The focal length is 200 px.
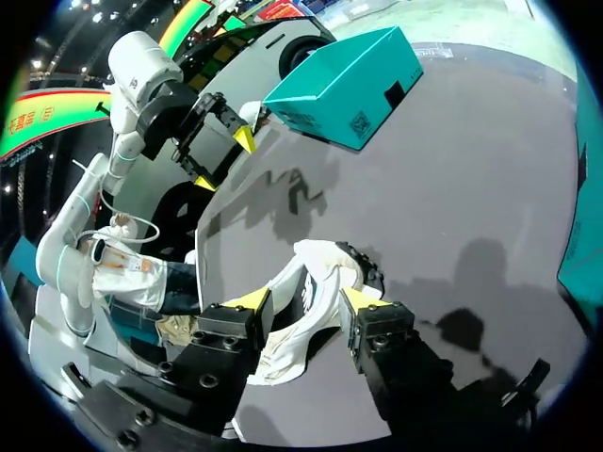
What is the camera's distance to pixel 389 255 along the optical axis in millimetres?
245

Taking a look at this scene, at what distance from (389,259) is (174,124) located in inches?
13.63

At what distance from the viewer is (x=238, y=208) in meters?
0.62

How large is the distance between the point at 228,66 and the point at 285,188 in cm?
232.6

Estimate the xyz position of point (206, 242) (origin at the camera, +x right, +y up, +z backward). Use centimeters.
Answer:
(-38.9, -10.0, -71.4)

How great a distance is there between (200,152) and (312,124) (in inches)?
89.75

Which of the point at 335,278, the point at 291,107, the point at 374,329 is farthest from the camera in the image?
the point at 291,107

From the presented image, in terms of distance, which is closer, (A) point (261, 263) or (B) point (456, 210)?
(B) point (456, 210)

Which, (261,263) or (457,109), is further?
(261,263)

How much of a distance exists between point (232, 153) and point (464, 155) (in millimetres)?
2569

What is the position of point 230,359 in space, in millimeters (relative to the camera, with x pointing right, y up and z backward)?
(-28, -53, -57)

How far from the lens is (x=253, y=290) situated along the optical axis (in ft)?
1.30

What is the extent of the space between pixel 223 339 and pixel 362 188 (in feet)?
1.00

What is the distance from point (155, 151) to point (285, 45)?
6.904ft

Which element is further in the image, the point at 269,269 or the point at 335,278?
the point at 269,269

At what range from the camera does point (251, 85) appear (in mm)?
2009

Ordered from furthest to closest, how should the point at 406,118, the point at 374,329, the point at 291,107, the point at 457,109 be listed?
the point at 291,107 > the point at 406,118 > the point at 457,109 > the point at 374,329

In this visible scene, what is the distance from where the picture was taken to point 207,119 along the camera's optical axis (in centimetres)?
197.2

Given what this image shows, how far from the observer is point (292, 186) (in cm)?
46.5

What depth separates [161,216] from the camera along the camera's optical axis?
7.125 feet

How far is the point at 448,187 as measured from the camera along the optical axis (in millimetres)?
220

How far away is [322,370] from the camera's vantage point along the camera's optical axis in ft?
0.73

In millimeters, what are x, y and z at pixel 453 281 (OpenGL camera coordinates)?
(168, -73, -174)
